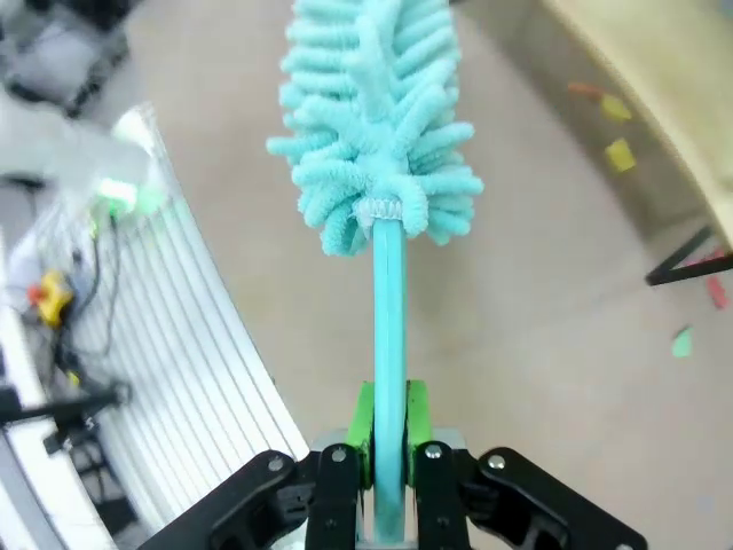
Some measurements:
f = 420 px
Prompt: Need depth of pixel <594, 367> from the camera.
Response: approximately 34 cm

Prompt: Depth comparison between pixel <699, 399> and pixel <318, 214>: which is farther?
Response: pixel <699, 399>

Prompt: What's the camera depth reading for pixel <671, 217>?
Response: approximately 32 cm

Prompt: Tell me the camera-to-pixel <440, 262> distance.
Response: approximately 40 cm

